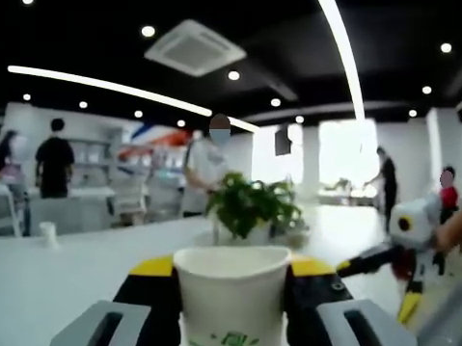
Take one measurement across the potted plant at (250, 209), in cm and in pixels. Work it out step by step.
Real span ≈ 38.2 cm
Endpoints: (208, 201), (297, 218)
Apparent span = √((297 − 208)² + (218 − 201)²) = 91 px
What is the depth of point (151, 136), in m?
5.54
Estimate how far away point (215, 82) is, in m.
3.70
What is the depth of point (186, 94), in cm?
431.6
